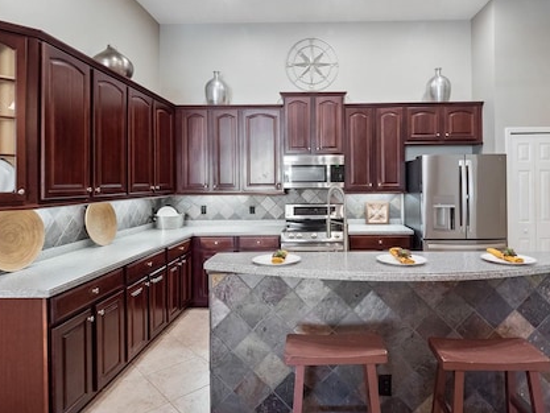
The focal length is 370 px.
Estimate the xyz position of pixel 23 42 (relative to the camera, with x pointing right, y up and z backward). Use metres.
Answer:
(-1.47, 0.98, -2.32)

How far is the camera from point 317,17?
4.53 m

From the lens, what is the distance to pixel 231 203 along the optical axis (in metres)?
5.05

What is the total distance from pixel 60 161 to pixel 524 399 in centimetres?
319

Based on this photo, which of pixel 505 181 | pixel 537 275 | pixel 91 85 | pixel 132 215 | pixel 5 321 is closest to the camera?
pixel 537 275

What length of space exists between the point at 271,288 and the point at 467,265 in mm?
1059

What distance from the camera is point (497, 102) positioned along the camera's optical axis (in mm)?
3845

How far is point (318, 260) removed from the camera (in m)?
2.09

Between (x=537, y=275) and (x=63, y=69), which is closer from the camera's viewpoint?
(x=537, y=275)

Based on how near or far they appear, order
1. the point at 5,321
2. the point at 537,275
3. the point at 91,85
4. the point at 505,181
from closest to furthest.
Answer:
the point at 537,275 < the point at 5,321 < the point at 91,85 < the point at 505,181

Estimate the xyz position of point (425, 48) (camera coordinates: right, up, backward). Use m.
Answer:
(1.99, 2.09, -4.53)

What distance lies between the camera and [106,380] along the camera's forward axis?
286 centimetres

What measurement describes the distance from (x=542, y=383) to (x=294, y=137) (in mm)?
3317

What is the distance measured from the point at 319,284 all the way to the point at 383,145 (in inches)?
112

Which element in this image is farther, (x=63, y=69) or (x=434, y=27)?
(x=434, y=27)

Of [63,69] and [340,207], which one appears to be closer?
[63,69]

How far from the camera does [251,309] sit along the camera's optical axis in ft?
6.98

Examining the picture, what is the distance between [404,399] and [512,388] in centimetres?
56

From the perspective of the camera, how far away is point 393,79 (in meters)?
4.64

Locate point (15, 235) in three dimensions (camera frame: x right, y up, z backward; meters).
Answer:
(-1.66, -0.17, -2.63)

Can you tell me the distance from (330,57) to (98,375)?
415 cm

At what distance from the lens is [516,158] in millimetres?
3839

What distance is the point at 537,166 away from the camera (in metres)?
3.81
